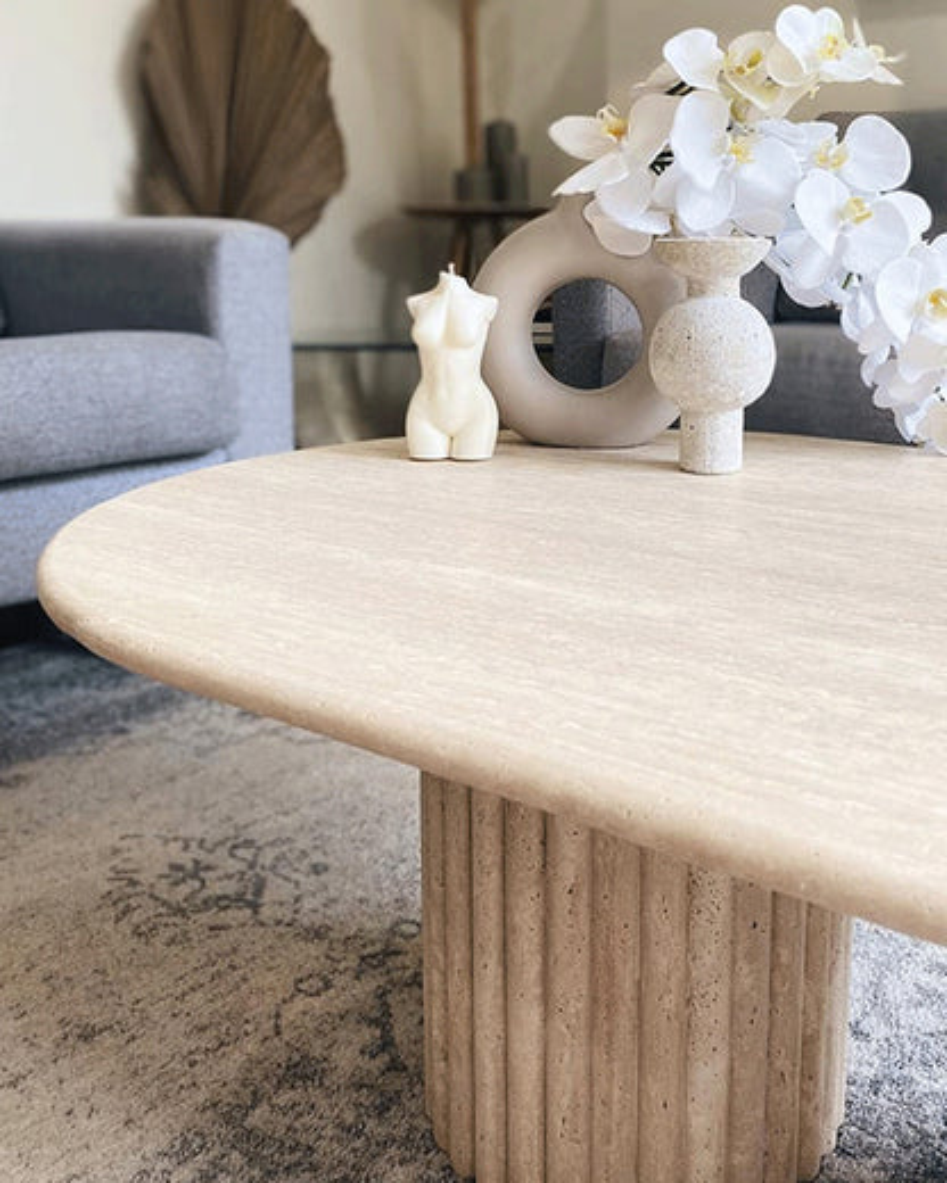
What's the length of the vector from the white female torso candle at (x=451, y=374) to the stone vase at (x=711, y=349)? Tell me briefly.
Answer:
Around 0.20 metres, point to point.
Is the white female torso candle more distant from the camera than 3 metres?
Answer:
no
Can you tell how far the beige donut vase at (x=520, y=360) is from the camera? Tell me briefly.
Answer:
Approximately 1.57 metres.
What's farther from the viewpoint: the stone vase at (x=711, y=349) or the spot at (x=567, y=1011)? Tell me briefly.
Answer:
Looks like the stone vase at (x=711, y=349).
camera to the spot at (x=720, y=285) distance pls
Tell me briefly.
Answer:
It's 1.44 metres away.
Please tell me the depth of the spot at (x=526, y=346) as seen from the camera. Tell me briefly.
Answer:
I'd say 1.57 metres.
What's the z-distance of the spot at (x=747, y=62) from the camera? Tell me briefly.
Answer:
1.38 metres or so.
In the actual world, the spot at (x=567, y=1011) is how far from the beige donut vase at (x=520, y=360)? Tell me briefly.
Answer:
approx 0.54 metres
